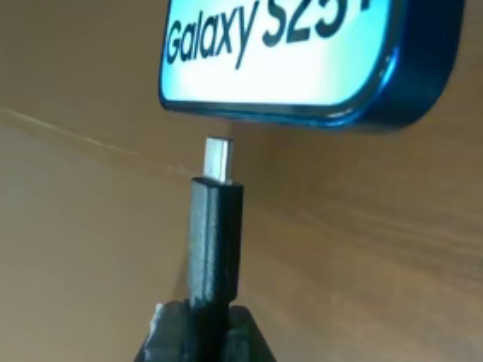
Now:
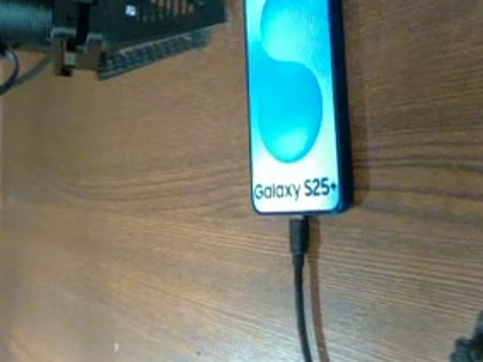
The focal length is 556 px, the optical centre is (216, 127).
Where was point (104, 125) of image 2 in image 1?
[380, 158]
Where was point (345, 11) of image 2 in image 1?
out of view
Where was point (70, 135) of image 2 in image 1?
[327, 154]
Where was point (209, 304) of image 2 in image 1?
out of view
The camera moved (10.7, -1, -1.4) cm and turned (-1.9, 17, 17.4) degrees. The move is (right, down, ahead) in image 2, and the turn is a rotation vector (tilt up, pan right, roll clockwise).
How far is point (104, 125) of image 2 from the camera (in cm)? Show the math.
Same point in image 1: (380, 158)
Lens distortion: small
Corrected for the turn = (380, 158) rotated by (1.9, -17, -17.4) degrees = (212, 115)
Shift in x = 212 − 104 = 108 px
Pixels from centre = 212 − 216 = -4 px
Depth = (focal length × move right − pixels from centre × move ahead) / shift = (556 × 10.7 − (-4) × (-1.4)) / 108 = (5949.2 − 5.6) / 108 = 5943.6 / 108 = 55.0 cm
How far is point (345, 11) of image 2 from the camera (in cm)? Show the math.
Same point in image 1: out of view, so can't triangulate
Depth ≈ 28.7 cm
